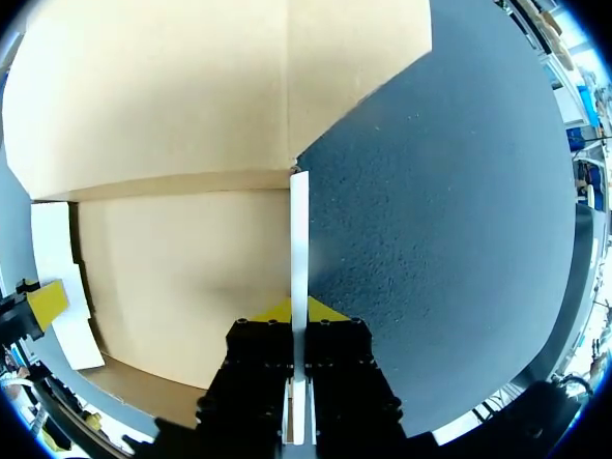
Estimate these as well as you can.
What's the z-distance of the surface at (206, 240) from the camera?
101 mm.
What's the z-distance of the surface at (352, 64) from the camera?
101 mm.
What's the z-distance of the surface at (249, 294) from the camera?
105 mm.
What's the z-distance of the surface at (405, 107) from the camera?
106 mm.
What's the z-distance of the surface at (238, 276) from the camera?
104 mm.
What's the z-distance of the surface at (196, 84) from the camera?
85 mm.
